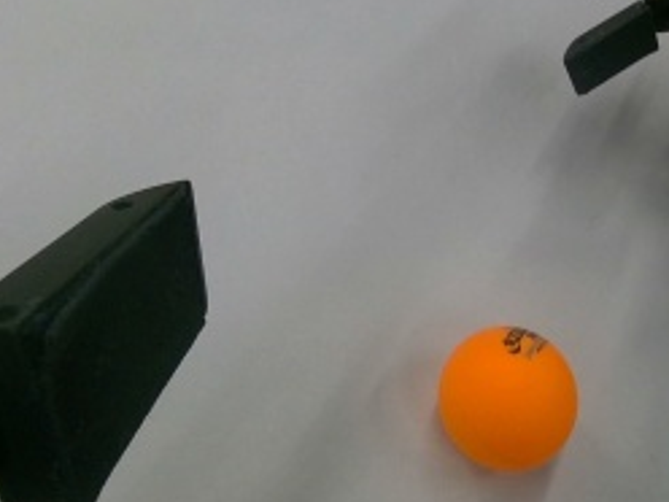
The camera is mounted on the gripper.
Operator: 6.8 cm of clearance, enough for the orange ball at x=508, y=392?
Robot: Yes
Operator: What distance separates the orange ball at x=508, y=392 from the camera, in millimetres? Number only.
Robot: 154
